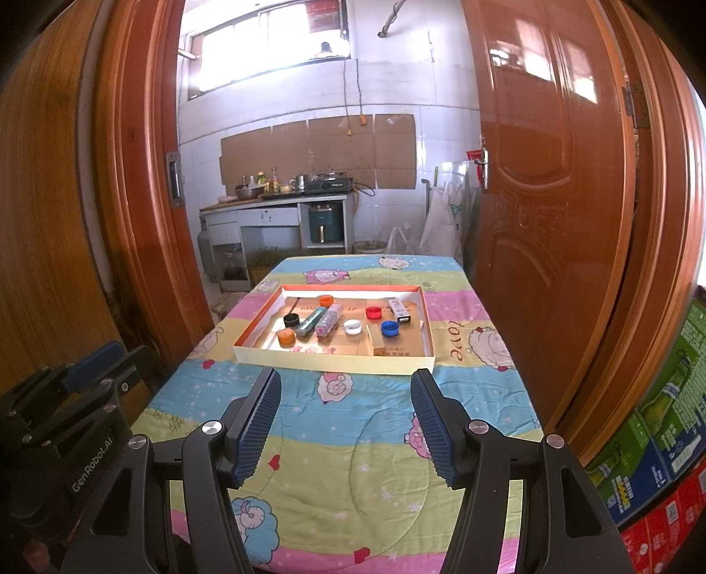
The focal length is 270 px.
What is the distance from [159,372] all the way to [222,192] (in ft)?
8.208

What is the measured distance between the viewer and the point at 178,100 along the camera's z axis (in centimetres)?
191.2

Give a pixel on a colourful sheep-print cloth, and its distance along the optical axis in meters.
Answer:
[353, 442], 0.274 meters

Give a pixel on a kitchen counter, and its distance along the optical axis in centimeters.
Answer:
(273, 203), 179.2 centimeters

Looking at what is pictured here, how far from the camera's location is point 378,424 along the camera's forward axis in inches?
11.57

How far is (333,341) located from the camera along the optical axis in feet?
1.452

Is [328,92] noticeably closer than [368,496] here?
No

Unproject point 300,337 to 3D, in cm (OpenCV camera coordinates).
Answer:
(-8.2, 6.0, 46.0)

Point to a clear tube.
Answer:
(329, 318)

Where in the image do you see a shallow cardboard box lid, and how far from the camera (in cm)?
[335, 362], 37.1 cm

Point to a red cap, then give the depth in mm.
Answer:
(373, 313), 489 mm

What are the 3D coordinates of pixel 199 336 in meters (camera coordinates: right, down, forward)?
(-0.283, 0.065, 0.460)

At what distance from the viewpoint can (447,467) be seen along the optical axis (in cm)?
6.7

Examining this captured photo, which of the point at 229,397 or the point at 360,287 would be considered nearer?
the point at 229,397

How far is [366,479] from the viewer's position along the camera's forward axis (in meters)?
0.230

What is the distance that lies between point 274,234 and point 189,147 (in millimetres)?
1468

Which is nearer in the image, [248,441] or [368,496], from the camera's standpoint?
[248,441]

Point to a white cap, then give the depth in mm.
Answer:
[353, 326], 463 mm

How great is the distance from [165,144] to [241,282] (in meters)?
1.985

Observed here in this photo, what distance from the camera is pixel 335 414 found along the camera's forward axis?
312mm

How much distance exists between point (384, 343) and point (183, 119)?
3.143 meters

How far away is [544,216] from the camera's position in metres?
0.585

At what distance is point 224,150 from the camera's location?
2152mm
